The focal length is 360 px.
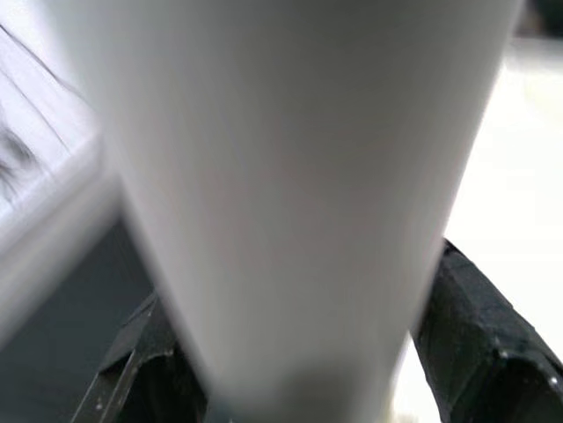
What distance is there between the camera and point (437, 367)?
0.07 metres

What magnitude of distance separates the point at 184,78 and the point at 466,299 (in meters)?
0.06

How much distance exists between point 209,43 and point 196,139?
13mm

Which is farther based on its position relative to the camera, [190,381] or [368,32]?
[190,381]

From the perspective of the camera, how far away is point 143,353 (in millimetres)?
60

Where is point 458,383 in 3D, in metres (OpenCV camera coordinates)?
(0.031, 0.032, 0.064)

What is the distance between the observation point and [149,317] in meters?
0.07

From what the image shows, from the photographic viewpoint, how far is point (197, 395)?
0.07 metres

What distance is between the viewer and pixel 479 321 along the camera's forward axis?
5.9 centimetres

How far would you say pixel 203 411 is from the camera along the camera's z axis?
0.07m

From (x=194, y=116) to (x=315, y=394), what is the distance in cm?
5.1

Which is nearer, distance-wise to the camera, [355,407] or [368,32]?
[368,32]

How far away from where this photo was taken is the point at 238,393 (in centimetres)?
6.5

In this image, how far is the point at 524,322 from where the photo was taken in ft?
0.21

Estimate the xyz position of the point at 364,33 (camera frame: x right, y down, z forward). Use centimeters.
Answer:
(0.9, -2.0, 4.2)

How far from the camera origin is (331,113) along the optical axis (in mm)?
45

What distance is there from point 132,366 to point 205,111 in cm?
4.3

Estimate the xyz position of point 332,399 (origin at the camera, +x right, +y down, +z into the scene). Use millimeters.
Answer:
(8, 35, 64)
